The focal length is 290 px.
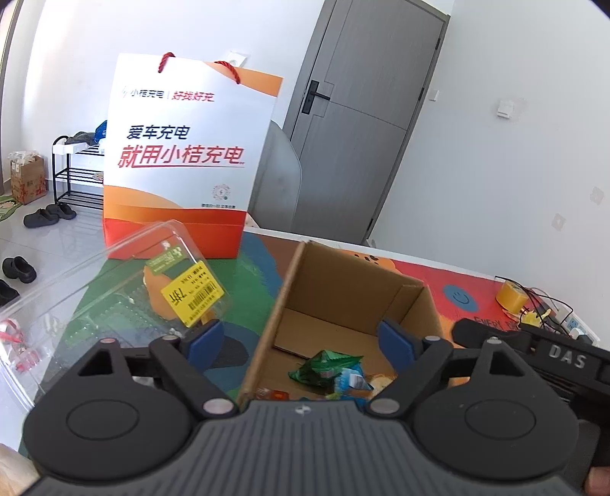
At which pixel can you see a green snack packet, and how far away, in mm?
(324, 364), 241 mm

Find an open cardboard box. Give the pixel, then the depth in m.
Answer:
[343, 290], 0.323 m

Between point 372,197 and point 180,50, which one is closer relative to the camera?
point 180,50

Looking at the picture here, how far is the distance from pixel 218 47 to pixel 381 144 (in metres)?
1.275

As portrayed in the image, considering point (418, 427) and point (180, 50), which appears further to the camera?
point (180, 50)

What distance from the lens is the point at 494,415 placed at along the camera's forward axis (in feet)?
0.156

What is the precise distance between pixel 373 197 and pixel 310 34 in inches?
49.47

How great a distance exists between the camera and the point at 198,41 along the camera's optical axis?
4.231 feet

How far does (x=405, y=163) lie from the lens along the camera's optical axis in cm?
183.7

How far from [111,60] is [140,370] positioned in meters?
2.109

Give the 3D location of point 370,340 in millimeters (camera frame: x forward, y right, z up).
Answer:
(339, 87, -106)

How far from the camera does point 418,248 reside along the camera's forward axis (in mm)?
1579

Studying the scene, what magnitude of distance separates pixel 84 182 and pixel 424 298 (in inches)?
93.58

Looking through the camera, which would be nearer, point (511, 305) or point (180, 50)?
point (511, 305)

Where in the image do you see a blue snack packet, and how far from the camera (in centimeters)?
(353, 380), 21.9 centimeters

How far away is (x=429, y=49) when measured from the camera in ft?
4.766

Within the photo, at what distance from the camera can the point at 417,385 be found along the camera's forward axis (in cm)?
6.8

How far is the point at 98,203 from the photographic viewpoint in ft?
5.755

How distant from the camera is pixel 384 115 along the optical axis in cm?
171.8

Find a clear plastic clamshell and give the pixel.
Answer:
(114, 298)

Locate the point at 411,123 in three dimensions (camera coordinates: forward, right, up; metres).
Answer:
(1.757, 0.782, 0.941)
